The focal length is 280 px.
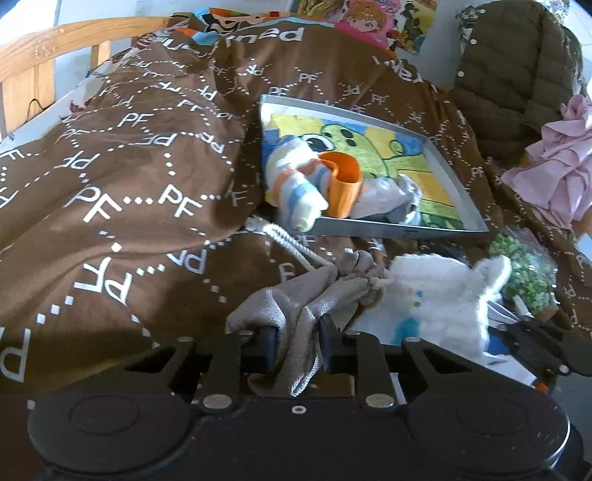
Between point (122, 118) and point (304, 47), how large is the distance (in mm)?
429

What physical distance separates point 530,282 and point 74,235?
50.6cm

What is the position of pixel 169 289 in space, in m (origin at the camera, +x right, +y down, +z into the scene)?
(-0.081, 0.021, 0.158)

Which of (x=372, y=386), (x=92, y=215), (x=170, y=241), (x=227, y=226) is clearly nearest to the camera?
(x=372, y=386)

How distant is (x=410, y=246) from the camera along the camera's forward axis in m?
0.335

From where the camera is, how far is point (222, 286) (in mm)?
193

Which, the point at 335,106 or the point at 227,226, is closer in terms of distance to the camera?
the point at 227,226

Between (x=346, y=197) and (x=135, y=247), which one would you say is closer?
(x=135, y=247)

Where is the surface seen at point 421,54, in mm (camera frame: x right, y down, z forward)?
(490, -816, 819)

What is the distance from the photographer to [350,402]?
0.198 feet

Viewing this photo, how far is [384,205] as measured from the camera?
294mm

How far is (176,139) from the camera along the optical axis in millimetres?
219

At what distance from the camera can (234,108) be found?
373mm

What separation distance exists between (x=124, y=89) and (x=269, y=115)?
0.219 m

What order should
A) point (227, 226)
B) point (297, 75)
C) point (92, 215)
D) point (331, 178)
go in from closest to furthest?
point (92, 215) < point (227, 226) < point (331, 178) < point (297, 75)

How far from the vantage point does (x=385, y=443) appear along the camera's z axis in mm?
45

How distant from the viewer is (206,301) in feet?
0.577

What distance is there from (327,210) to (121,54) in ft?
1.783

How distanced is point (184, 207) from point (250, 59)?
1.282 feet

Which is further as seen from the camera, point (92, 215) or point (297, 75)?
point (297, 75)

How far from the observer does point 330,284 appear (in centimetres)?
17.4

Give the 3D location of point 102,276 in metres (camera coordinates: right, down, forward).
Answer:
(-0.102, 0.010, 0.116)

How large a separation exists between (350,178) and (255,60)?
0.349m
